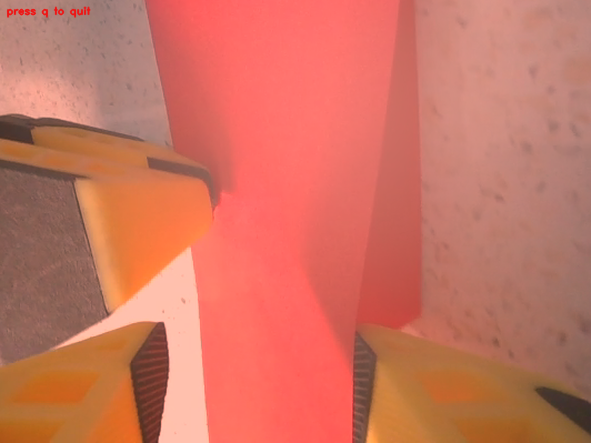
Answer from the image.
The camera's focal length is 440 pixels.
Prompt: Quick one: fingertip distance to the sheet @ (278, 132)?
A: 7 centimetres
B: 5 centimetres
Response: B

